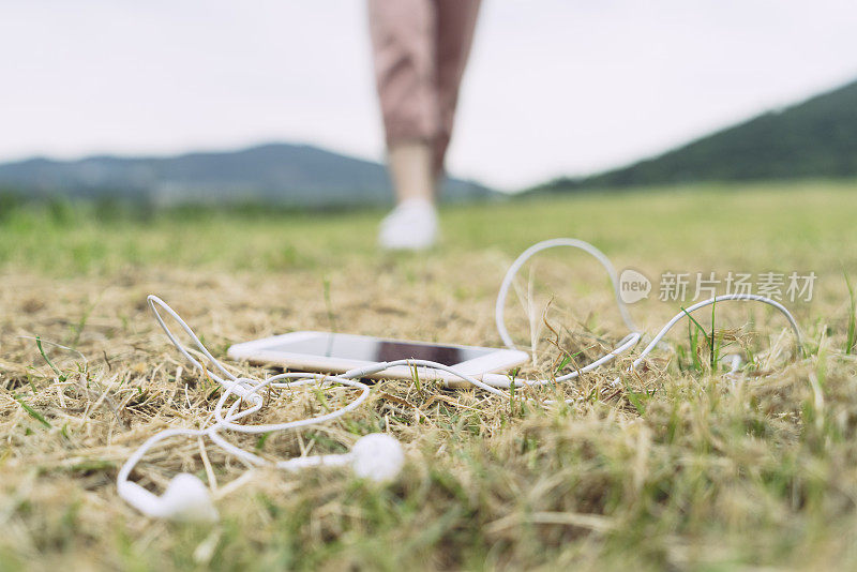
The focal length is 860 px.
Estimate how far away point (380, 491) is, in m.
0.285
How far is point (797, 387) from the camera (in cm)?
31.2
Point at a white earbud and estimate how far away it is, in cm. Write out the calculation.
Position in the image: (173, 499)
Edges: (119, 494), (213, 503)
Size in pixels = √((213 − 119)² + (503 − 494)²) = 94 px
Physical size ≈ 3.0 cm
Depth = focal length × physical size / size in pixels = 860 × 3.0 / 94 = 27.4 cm
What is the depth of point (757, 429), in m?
0.313
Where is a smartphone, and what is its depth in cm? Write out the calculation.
Position in the image: (374, 351)
Edges: (230, 347), (524, 362)
Size in pixels = √((524 − 230)² + (362 − 347)²) = 294 px
Physical size ≈ 13.8 cm
Depth = focal length × physical size / size in pixels = 860 × 13.8 / 294 = 40.4 cm
